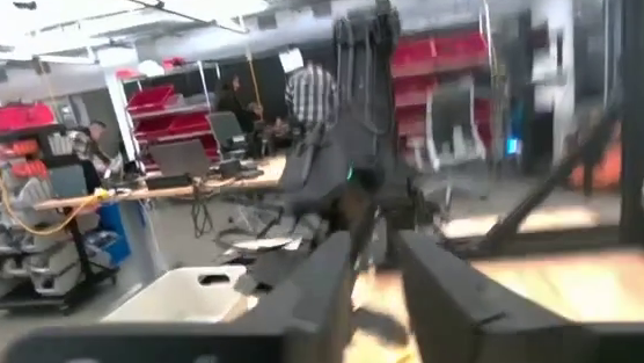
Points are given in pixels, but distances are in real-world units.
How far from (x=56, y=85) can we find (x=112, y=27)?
2.991ft

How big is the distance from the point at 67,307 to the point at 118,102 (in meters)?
2.78

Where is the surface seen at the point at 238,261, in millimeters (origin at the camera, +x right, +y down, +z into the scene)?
(-163, 157, 743)

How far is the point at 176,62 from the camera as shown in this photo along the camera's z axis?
15.117 feet

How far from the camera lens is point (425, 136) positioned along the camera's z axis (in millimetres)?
3573

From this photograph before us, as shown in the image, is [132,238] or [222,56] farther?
[222,56]

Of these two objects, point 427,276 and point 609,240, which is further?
point 609,240

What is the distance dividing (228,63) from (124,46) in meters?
1.23

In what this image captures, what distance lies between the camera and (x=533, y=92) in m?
3.44

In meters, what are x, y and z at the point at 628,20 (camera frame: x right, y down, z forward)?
(0.414, -0.217, 0.480)

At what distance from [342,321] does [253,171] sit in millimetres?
2081

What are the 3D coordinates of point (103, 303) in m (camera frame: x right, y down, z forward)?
(-1.492, 0.835, 2.633)

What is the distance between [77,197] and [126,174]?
31.9 centimetres

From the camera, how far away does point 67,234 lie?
2.66m

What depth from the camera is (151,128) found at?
4308 mm

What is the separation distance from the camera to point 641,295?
1.450 feet

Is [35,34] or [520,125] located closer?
[520,125]

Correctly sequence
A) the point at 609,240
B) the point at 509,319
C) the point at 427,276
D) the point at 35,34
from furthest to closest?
the point at 35,34
the point at 609,240
the point at 427,276
the point at 509,319

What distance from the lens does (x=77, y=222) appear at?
2720mm

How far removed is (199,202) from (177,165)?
1.213 feet

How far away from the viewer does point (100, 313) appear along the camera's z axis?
8.196 ft

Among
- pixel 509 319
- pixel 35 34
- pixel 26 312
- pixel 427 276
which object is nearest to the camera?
pixel 509 319

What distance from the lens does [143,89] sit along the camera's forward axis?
178.29 inches
